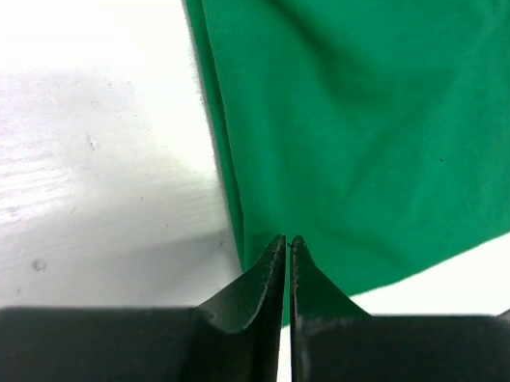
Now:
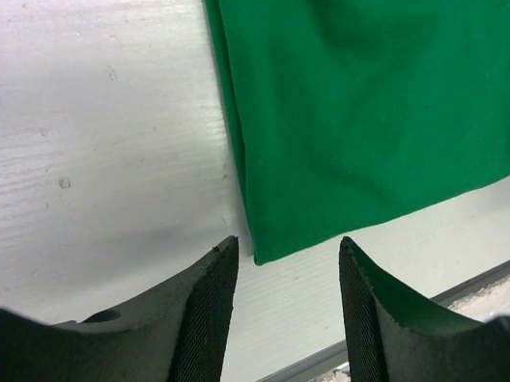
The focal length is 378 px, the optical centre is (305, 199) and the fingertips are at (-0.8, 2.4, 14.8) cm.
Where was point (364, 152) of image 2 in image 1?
[374, 212]
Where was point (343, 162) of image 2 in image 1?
[351, 223]
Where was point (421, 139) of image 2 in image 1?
[434, 192]
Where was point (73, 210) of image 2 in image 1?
[50, 293]
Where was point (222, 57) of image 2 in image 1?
[218, 120]
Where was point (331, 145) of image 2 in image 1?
[338, 206]
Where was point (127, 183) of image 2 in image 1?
[112, 259]
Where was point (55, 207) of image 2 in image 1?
[28, 291]
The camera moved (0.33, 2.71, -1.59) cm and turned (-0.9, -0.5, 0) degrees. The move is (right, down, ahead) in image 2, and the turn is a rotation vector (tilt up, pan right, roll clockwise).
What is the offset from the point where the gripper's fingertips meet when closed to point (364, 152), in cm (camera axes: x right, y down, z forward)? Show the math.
In image 1: (374, 212)
Lens distortion: small
Corrected for the turn = (374, 212) rotated by (0.9, 0.5, 0) degrees = (377, 206)
Parallax in y = 206 - 152 = 54 px
Pixels from centre = 206 - 199 = 7 px
Depth = (focal length × move down - pixels from centre × move ahead) / parallax = (378 × 2.71 - 7 × (-1.59)) / 54 = (1024.38 - (-11.13)) / 54 = 1035.51 / 54 = 19.2 cm
Right of the camera = (x - centre x) × depth / focal length = (364 - 305) × 19.2 / 378 = 3.0 cm
Down from the camera = (y - centre y) × depth / focal length = (152 - 199) × 19.2 / 378 = -2.4 cm
From the fingertips = (right, down, depth) - fingertips = (3.0, -2.4, 19.2) - (-0.8, 2.4, 14.8) = (3.8, -4.8, 4.4) cm
Between the fingers? no
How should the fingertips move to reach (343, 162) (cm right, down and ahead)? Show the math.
In image 1: (351, 223)
Lens distortion: small
Corrected for the turn = (351, 223) rotated by (0.9, 0.5, 0) degrees = (354, 217)
Parallax in y = 217 - 162 = 55 px
Pixels from centre = 217 - 199 = 18 px
Depth = (focal length × move down - pixels from centre × move ahead) / parallax = (378 × 2.71 - 18 × (-1.59)) / 55 = (1024.38 - (-28.62)) / 55 = 1053 / 55 = 19.1 cm
Right of the camera = (x - centre x) × depth / focal length = (343 - 305) × 19.1 / 378 = 1.9 cm
Down from the camera = (y - centre y) × depth / focal length = (162 - 199) × 19.1 / 378 = -1.9 cm
From the fingertips = (right, down, depth) - fingertips = (1.9, -1.9, 19.1) - (-0.8, 2.4, 14.8) = (2.7, -4.3, 4.3) cm
Between the fingers? no
